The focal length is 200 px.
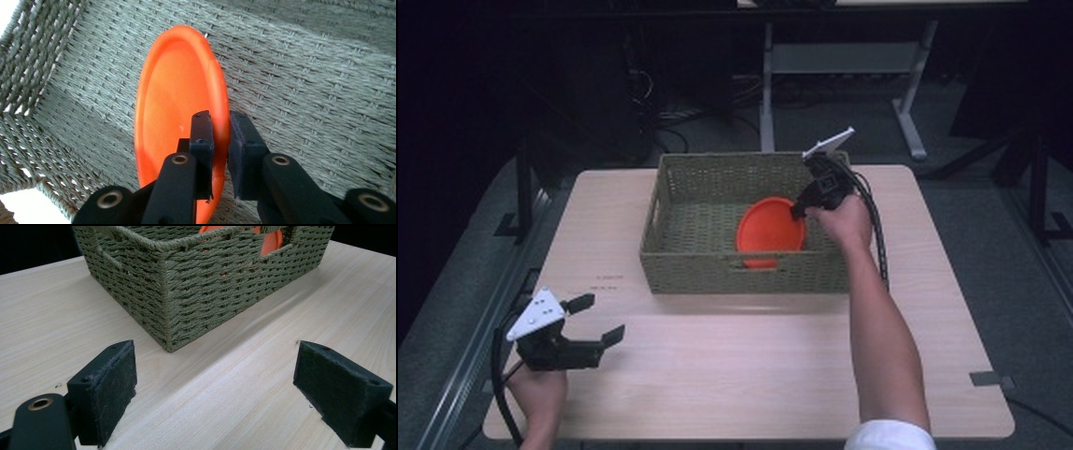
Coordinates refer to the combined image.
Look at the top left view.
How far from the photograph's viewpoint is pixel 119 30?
9.78 inches

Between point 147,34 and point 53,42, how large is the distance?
128 mm

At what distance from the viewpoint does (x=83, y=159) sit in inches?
9.57

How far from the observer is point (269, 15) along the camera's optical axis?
187mm

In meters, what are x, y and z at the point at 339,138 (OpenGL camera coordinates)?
(0.112, -0.020, -0.159)

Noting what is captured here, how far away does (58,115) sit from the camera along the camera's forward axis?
266mm

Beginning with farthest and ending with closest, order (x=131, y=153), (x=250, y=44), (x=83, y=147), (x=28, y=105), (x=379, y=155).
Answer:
(x=28, y=105) > (x=83, y=147) > (x=131, y=153) > (x=250, y=44) > (x=379, y=155)

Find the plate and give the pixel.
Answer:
[180,116]

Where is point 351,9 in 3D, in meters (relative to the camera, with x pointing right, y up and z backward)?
(0.126, 0.084, -0.165)

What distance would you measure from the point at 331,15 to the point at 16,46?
324mm

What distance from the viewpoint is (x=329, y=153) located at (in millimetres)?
159

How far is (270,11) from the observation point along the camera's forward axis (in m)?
0.187

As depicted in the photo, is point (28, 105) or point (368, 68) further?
point (28, 105)

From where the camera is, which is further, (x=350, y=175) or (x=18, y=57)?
(x=18, y=57)

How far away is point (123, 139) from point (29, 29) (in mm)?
167

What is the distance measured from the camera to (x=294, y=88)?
0.173 m

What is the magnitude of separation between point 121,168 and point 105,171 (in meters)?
0.022

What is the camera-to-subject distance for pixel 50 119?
26.9 centimetres
